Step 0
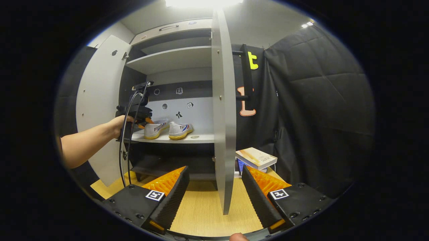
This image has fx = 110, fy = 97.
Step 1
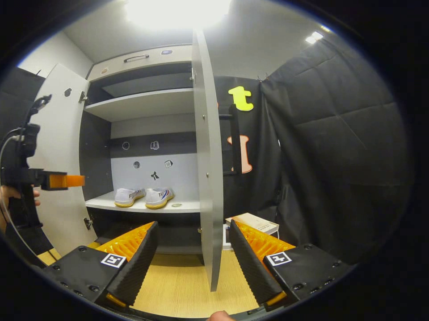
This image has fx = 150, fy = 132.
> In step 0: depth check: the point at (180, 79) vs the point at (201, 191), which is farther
The point at (180, 79), I'd say.
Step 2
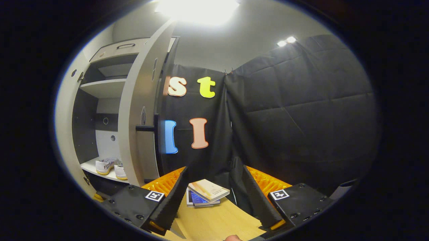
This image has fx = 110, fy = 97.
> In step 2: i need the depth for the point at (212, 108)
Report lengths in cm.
It's about 110.3 cm away.
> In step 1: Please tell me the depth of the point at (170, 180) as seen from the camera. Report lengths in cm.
The point at (170, 180) sits about 68.7 cm away.
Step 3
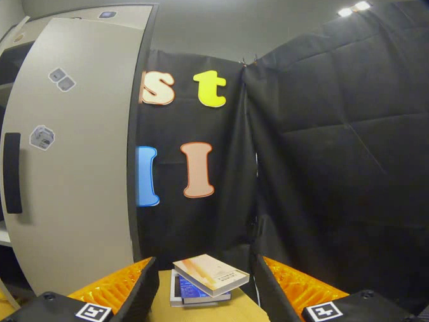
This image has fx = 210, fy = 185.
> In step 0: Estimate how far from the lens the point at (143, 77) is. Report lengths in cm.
That's 55.5 cm.
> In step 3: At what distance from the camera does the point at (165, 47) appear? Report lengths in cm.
108.8 cm or so.
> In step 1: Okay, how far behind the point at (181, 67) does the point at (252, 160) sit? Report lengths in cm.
Roughly 63.9 cm farther from the camera.
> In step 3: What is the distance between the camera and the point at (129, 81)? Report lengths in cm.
That's 37.7 cm.
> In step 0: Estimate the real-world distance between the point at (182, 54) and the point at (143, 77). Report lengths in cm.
Around 37.0 cm.
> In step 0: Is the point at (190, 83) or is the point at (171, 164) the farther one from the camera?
The point at (190, 83) lies farther out.
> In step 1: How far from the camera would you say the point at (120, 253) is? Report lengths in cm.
Estimated at 6.5 cm.
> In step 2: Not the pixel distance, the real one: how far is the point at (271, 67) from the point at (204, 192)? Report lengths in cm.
112.8 cm
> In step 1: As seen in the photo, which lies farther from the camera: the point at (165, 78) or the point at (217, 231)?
I think the point at (165, 78).
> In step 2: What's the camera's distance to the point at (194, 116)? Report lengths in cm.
Close to 101.1 cm.
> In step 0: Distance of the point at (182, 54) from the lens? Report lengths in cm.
40.1 cm or so.
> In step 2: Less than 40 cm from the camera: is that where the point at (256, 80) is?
nope
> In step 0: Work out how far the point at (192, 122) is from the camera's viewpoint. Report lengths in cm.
Looks like 67.0 cm.
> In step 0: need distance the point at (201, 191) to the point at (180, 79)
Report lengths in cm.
It's about 75.3 cm.
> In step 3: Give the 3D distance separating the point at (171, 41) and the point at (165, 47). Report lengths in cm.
I'd say 8.7 cm.
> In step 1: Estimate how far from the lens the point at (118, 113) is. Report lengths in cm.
The camera is 53.1 cm from the point at (118, 113).
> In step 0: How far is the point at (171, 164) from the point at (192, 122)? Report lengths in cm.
It's about 31.9 cm.
